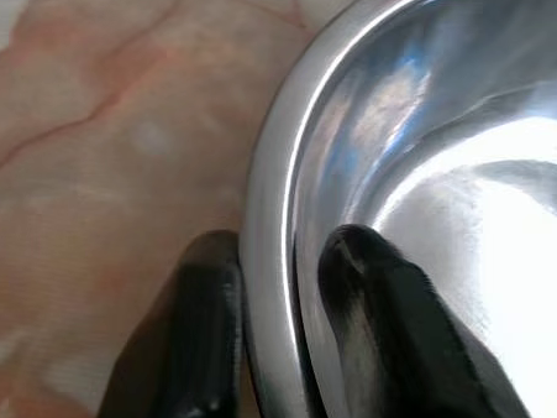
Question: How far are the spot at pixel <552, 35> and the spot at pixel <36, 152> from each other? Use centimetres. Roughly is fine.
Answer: ~14 cm

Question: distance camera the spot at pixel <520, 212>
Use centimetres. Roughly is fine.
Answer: That's 15 cm.

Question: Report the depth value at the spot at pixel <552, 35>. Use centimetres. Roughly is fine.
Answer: The spot at pixel <552, 35> sits about 14 cm away.

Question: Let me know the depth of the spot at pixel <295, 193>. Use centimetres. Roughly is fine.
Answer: 9 cm, roughly.

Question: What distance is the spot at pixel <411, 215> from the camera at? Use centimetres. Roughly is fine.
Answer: The spot at pixel <411, 215> sits about 14 cm away.

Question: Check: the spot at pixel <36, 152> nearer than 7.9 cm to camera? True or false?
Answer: false

